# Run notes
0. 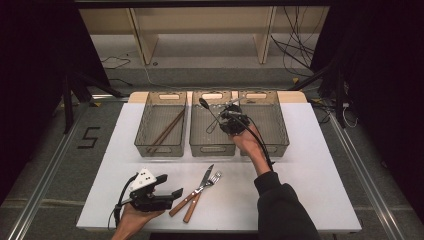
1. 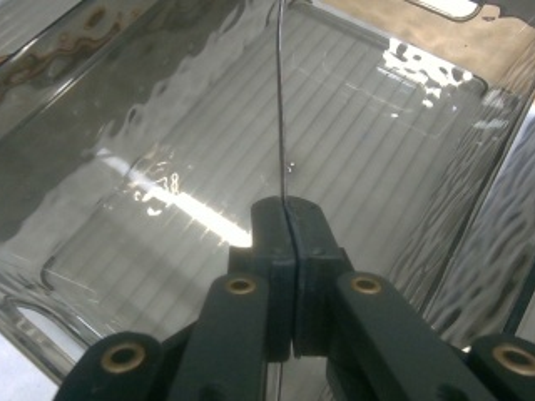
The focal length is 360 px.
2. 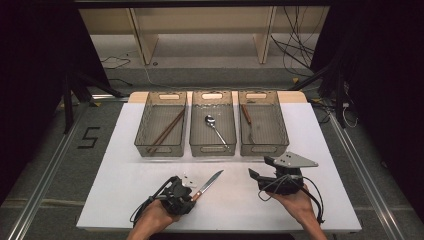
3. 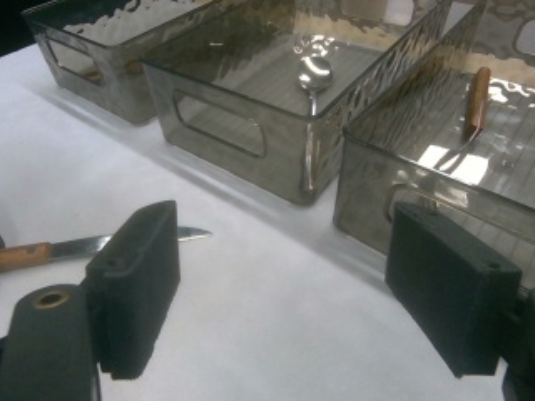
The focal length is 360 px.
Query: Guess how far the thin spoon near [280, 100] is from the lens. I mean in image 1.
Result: Approximately 22.8cm
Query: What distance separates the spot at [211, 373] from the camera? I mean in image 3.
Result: Approximately 18.5cm
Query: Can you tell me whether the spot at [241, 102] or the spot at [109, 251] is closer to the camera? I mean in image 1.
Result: The spot at [109, 251]
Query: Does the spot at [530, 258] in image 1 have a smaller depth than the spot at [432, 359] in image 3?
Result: Yes
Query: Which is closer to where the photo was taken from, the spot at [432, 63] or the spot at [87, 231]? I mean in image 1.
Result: The spot at [87, 231]
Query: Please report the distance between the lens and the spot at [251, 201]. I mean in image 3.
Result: Approximately 26.8cm
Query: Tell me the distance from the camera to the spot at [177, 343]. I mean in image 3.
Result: Approximately 19.6cm
